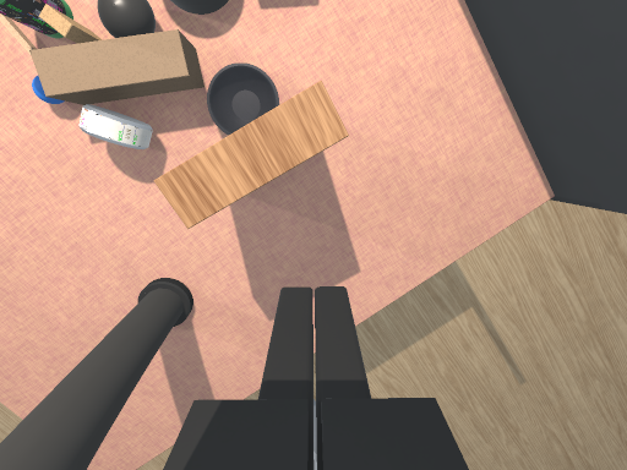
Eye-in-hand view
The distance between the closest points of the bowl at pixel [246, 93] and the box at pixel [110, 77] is 1.4 cm.
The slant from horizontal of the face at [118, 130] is 28°.
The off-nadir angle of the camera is 16°.
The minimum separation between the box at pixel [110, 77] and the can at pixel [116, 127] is 1.0 cm.
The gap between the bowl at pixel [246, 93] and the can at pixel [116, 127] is 8.7 cm.
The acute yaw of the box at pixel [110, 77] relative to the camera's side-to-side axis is 8°.
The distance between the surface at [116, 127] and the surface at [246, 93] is 18.7 cm.
